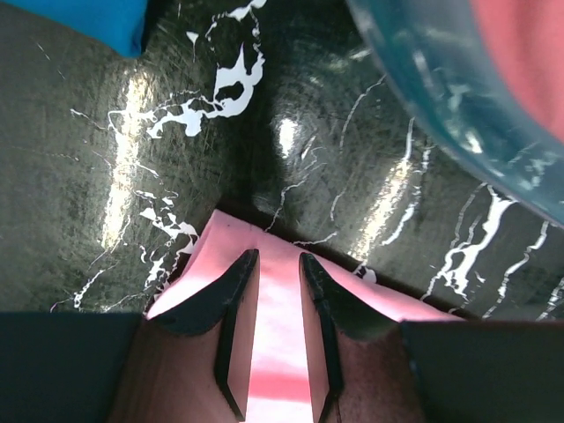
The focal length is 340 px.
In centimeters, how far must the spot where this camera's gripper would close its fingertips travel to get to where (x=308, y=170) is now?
4.2

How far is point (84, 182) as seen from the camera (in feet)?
0.465

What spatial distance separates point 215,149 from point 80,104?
5.2 centimetres

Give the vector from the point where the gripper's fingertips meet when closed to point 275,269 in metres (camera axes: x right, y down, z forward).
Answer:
(-0.002, 0.007, 0.017)

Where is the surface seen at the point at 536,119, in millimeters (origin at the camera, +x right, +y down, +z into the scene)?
(111, -42, 149)

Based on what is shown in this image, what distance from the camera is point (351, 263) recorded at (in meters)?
0.183

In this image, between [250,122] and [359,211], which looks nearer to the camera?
[250,122]

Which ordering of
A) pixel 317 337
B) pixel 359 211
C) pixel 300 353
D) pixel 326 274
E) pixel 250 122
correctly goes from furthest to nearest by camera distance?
pixel 300 353, pixel 359 211, pixel 250 122, pixel 326 274, pixel 317 337

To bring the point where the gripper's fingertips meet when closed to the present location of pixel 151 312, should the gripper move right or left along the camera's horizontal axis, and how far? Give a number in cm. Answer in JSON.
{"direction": "left", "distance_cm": 6.1}

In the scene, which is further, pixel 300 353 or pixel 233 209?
pixel 300 353

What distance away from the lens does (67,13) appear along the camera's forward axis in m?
0.103

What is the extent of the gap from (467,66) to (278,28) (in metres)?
0.075

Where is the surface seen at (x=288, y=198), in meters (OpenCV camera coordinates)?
(0.002, -0.007, 0.160)

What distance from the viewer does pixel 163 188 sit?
0.485 ft

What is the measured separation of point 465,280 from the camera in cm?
20.3

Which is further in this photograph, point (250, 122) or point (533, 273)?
point (533, 273)

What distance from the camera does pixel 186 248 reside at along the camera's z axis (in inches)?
6.43

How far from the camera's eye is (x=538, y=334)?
3.3cm

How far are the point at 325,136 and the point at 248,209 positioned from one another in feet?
0.157

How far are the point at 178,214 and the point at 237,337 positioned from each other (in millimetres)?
81

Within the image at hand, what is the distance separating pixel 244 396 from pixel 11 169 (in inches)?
4.90

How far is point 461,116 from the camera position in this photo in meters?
0.143

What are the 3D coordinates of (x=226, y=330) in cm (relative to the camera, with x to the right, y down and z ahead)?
(-1.2, 2.5, 7.3)

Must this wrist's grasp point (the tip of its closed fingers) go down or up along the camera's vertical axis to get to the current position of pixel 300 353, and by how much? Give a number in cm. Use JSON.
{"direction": "down", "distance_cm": 6.0}

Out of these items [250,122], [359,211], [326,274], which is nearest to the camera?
[326,274]

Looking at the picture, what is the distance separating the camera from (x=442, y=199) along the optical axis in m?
0.173
